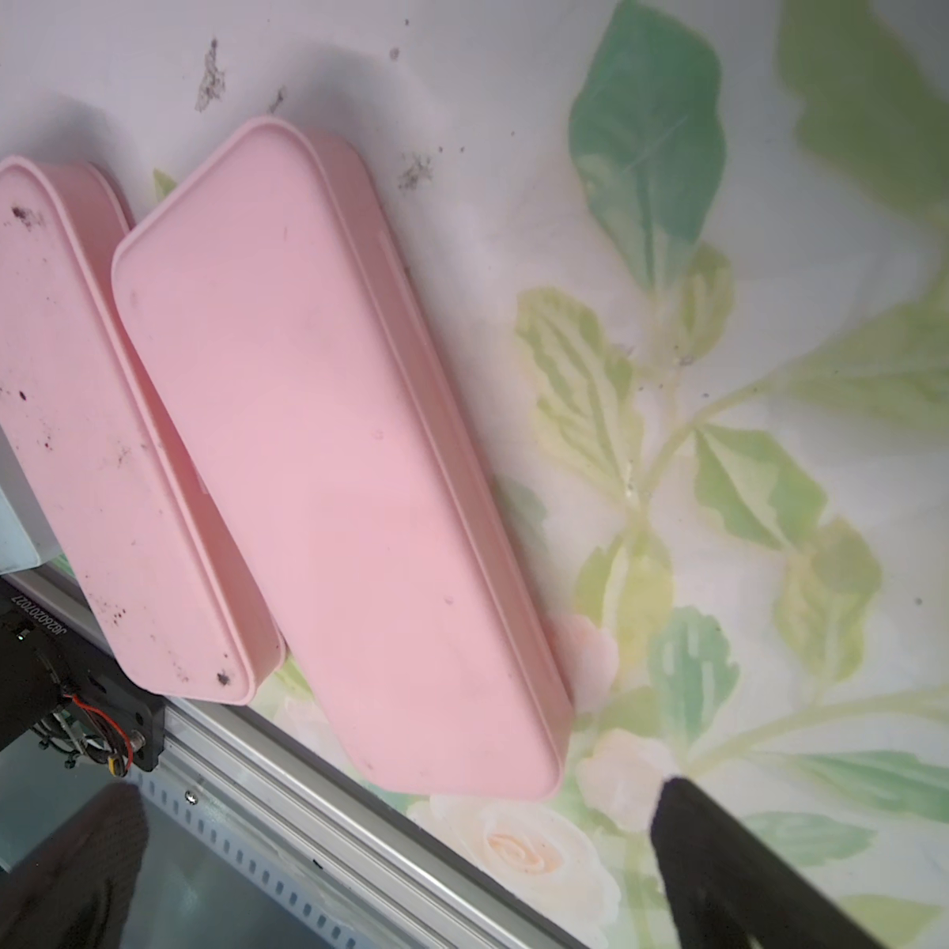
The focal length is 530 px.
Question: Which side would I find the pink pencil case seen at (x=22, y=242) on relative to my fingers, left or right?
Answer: left

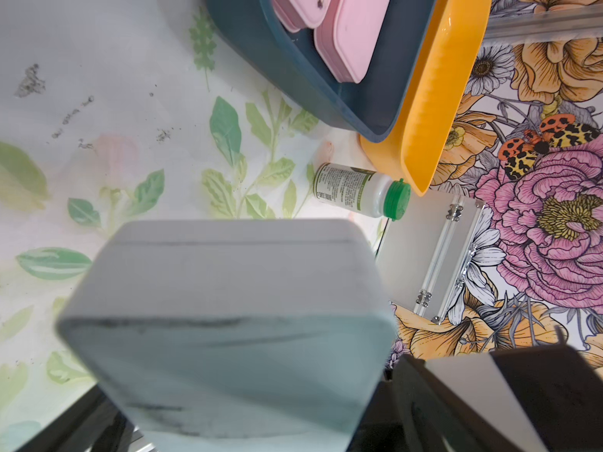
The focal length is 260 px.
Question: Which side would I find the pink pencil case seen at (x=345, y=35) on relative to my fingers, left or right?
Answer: right

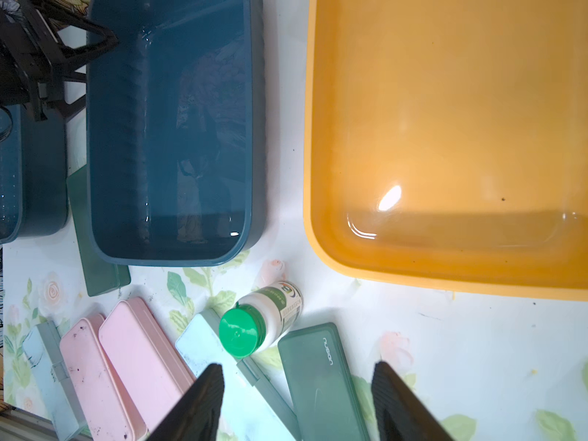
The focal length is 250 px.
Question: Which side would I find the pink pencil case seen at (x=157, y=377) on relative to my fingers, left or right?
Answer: left

